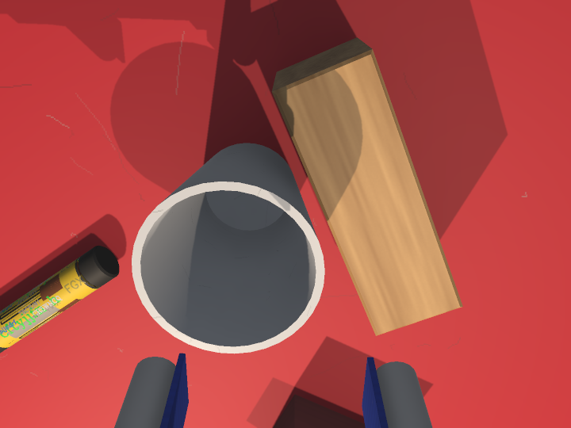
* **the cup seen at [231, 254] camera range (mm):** 253
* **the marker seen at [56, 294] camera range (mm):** 273
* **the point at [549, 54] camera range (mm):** 244
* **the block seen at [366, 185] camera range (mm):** 210
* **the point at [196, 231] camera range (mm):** 247
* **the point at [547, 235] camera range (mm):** 276
